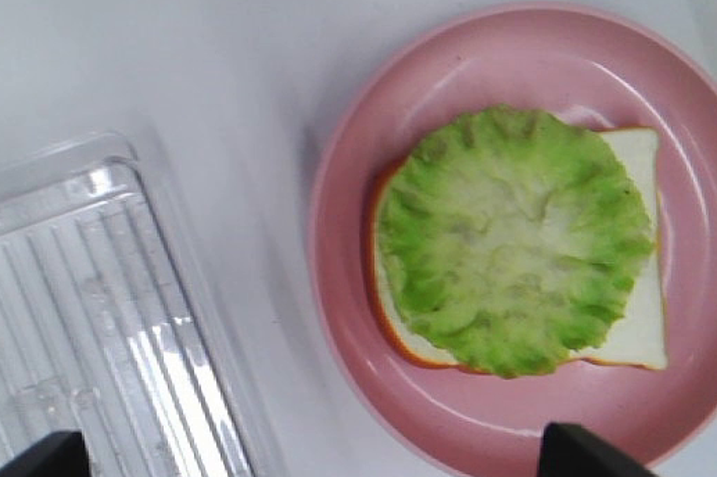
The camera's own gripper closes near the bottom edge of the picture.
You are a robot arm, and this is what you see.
Operator: Figure out the three-component gripper-frame offset to the pink plate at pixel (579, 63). Answer in millimeters.
Robot: 123 mm to the right, 60 mm up and 224 mm forward
